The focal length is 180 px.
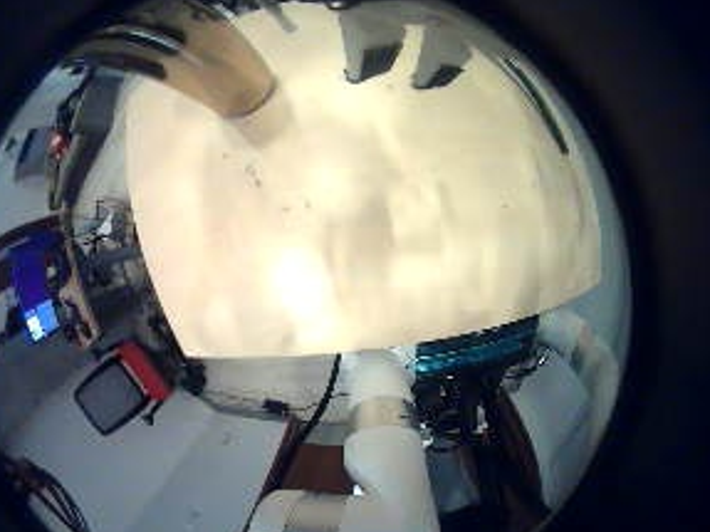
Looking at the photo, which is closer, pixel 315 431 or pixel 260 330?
pixel 260 330

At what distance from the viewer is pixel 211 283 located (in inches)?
9.81

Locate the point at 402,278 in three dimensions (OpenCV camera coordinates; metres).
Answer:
(0.065, 0.016, 0.262)

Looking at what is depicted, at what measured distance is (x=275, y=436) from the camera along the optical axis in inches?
36.32

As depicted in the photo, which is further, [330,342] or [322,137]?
[330,342]

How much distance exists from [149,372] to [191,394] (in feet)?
2.283

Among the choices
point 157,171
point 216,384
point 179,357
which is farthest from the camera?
point 216,384

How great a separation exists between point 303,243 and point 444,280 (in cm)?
20.3

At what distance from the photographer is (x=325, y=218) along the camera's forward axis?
24.4 centimetres

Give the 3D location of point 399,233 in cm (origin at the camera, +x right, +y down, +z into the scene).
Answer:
(5.9, -4.2, 25.1)

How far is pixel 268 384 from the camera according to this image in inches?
42.82

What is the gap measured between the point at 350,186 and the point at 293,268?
0.439ft

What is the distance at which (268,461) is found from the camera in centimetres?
70.3

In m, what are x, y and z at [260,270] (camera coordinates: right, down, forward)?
(-0.137, 0.004, 0.251)

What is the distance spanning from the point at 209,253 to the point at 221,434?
1.661m

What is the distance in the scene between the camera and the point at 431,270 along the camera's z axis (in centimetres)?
26.1

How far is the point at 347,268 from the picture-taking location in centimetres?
25.7

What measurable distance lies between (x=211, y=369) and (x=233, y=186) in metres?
1.615

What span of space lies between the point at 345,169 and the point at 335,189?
0.029m

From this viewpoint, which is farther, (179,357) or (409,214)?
(179,357)

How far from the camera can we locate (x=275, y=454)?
775 mm

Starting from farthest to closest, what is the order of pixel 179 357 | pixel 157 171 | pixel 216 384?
pixel 216 384 > pixel 179 357 > pixel 157 171

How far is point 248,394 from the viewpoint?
1.097 m
